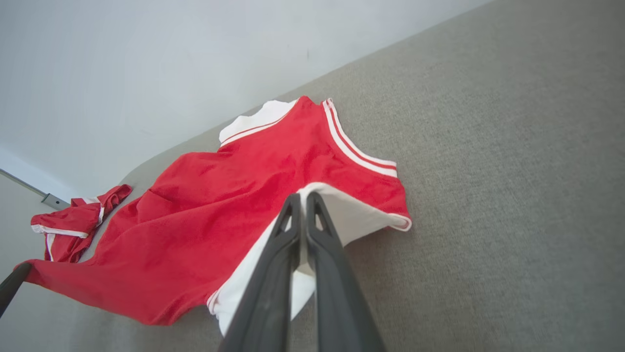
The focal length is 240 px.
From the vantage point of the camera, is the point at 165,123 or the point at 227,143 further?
the point at 165,123

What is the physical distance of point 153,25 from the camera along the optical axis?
508 mm

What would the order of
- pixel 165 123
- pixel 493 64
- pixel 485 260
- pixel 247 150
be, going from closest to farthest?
pixel 485 260 → pixel 493 64 → pixel 247 150 → pixel 165 123

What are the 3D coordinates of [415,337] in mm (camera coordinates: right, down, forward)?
(66, 104, 151)

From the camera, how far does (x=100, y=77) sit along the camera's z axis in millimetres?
596

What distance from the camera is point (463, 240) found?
167 millimetres

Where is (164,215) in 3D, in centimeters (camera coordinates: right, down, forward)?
(-18.5, 5.1, 29.7)

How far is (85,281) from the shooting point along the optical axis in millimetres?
225

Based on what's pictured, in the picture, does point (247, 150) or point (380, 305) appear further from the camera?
point (247, 150)

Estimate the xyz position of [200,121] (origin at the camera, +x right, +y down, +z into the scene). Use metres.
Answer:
(-0.319, -0.151, 0.680)

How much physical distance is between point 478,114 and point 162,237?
349 mm

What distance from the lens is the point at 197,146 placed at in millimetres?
464

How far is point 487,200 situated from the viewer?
174mm

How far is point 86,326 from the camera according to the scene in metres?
0.309

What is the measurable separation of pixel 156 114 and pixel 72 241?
0.383 meters

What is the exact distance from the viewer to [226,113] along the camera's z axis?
0.660 meters

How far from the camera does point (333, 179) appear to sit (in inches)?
9.32

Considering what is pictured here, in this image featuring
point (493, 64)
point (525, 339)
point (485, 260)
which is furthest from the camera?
point (493, 64)

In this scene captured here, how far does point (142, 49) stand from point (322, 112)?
0.518 meters

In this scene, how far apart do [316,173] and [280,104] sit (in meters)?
0.207

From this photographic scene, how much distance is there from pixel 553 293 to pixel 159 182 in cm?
39.1

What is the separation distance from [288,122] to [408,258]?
230 mm

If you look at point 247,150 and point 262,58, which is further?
point 262,58
